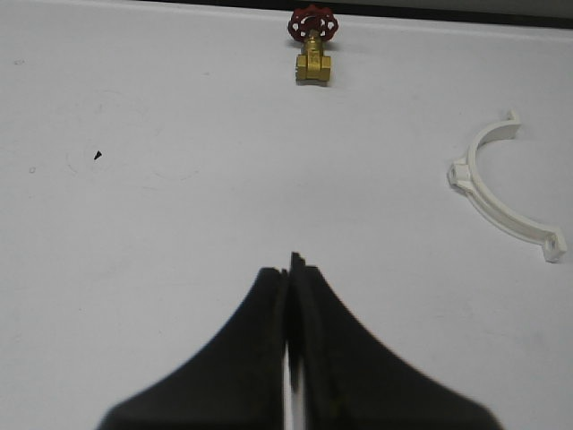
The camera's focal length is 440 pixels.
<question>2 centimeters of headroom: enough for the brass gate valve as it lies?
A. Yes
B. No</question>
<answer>B</answer>
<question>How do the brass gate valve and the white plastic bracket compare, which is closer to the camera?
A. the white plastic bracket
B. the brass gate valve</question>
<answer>A</answer>
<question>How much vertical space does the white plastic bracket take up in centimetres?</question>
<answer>1.9 centimeters</answer>
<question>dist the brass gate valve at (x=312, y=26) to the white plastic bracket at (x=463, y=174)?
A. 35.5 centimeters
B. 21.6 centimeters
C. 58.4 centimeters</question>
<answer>B</answer>
